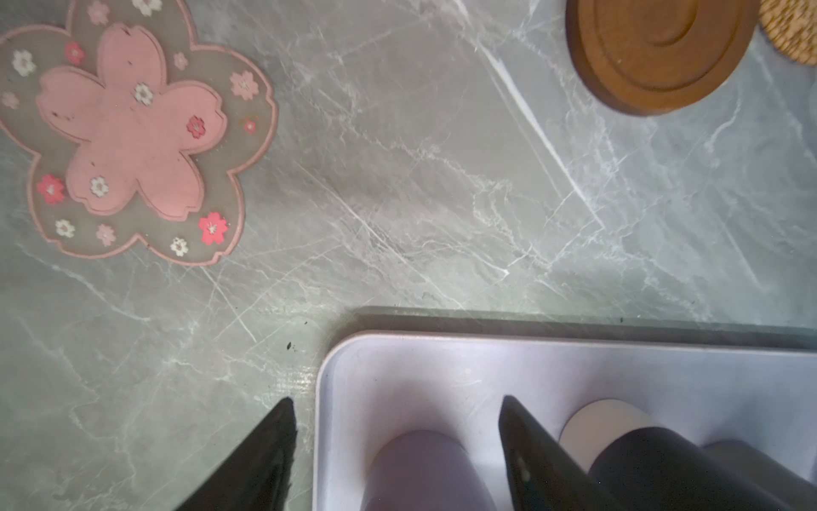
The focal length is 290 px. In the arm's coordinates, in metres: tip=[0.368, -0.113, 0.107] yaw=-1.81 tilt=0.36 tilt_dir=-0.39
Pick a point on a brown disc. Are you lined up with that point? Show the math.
Brown disc: at (653, 52)
Going straight down, the gripper lands at: (387, 318)
Offset right in the image ~ 0.159 m
Offset up in the image ~ 0.151 m
Image right, in the arm's axes = (cos(yaw), sin(yaw)) = (cos(-1.81), sin(-1.81)) = (-0.237, -0.972)
Image up, in the arm's axes = (-sin(yaw), cos(yaw)) = (0.972, -0.237)
Move = offset right * image right + offset up * image up = 0.159 * (-0.237, -0.972) + 0.151 * (0.972, -0.237) = (0.109, -0.190) m
Goal = tip + move = (0.368, -0.113) + (0.109, -0.190) = (0.477, -0.303) m
Distance to move = sqrt(0.109**2 + (-0.190)**2) = 0.219 m
Lined up (within 0.02 m)? 0.219 >= 0.02, so no
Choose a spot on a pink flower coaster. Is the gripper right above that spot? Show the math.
Pink flower coaster: at (143, 114)
Going straight down, the gripper lands at: (387, 318)
Offset right in the image ~ -0.139 m
Offset up in the image ~ 0.117 m
Image right, in the arm's axes = (cos(yaw), sin(yaw)) = (cos(-1.81), sin(-1.81)) = (-0.237, -0.972)
Image up, in the arm's axes = (-sin(yaw), cos(yaw)) = (0.972, -0.237)
Move = offset right * image right + offset up * image up = -0.139 * (-0.237, -0.972) + 0.117 * (0.972, -0.237) = (0.147, 0.107) m
Goal = tip + move = (0.368, -0.113) + (0.147, 0.107) = (0.515, -0.006) m
Distance to move = sqrt(0.147**2 + 0.107**2) = 0.182 m
Lined up (within 0.02 m)? 0.182 >= 0.02, so no
